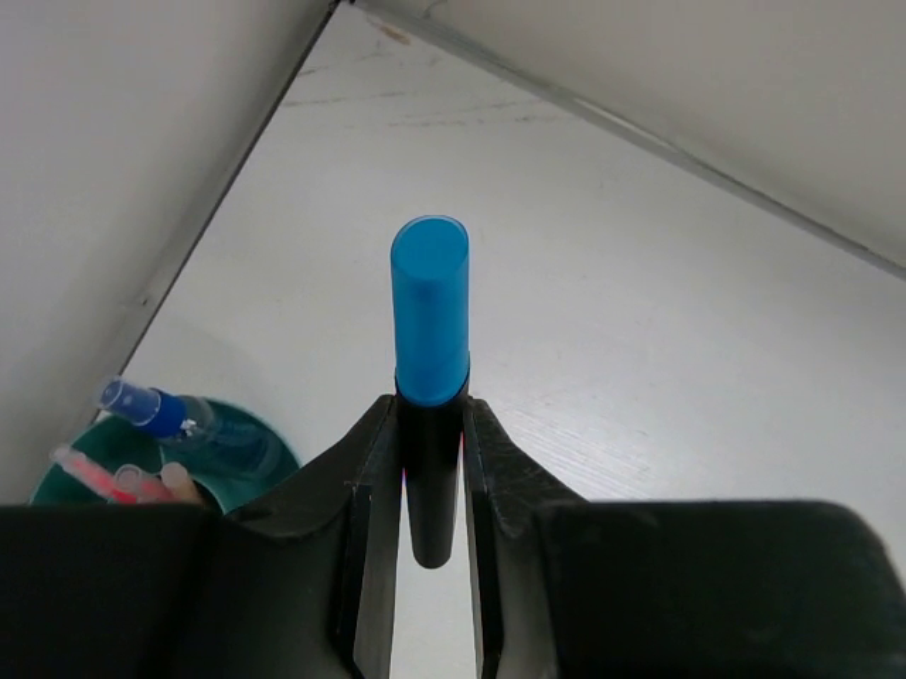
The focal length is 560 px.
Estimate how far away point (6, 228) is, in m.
0.290
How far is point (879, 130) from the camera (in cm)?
47.3
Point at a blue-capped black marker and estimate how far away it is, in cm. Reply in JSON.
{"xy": [429, 253], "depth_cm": 10.3}
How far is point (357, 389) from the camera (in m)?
0.431
